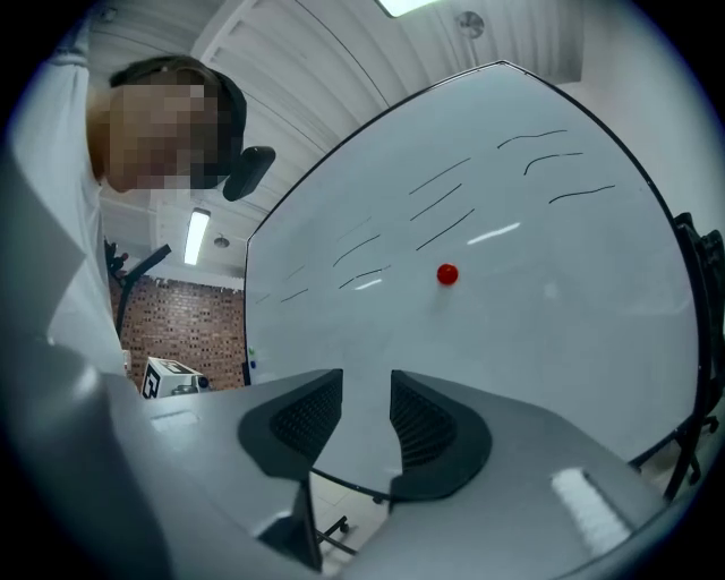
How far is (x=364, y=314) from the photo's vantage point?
12.16 inches

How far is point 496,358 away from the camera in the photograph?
0.187 m

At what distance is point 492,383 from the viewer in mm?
183

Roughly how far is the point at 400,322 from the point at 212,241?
3235mm

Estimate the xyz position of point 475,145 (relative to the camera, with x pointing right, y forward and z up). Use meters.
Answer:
(0.202, 0.226, 0.259)

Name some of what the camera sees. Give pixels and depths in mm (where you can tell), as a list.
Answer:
- small red magnet (448, 273): 237 mm
- brick wall (171, 330)
- whiteboard (532, 341)

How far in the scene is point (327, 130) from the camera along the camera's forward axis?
4.177 feet

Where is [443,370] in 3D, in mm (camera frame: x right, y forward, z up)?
(115, 222, -123)

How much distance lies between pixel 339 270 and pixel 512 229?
1.037ft

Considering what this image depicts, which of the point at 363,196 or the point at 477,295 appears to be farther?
the point at 363,196

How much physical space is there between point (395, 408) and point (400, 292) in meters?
0.198

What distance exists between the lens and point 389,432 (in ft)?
0.811

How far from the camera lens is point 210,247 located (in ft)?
7.410

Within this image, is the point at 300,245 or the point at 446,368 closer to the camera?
the point at 446,368

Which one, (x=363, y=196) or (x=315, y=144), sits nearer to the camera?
(x=363, y=196)

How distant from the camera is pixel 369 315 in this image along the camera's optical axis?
0.991 ft

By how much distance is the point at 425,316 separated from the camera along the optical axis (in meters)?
0.250

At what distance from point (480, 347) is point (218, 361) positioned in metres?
3.620
